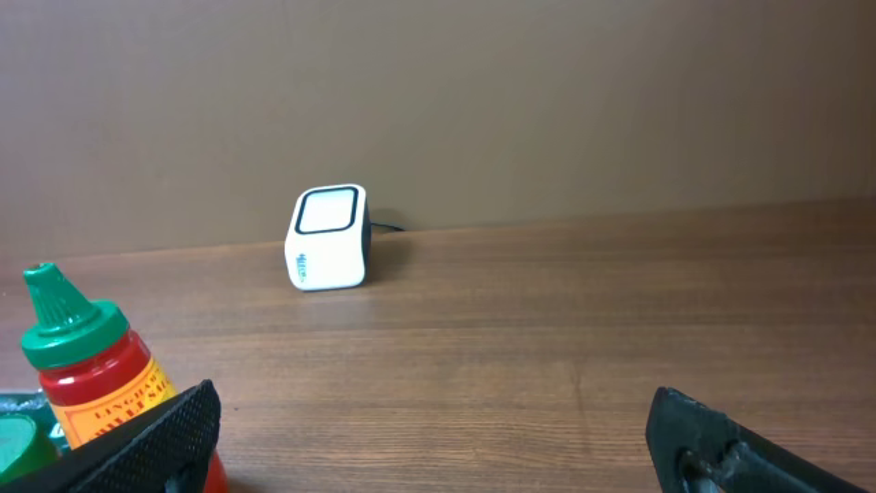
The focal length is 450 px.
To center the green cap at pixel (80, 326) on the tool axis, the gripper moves 16.5 cm to the left and 4.8 cm down.
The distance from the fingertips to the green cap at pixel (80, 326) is 19.7 cm.
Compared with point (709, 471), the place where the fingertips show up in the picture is higher.
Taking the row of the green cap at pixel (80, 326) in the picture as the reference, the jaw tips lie below it.
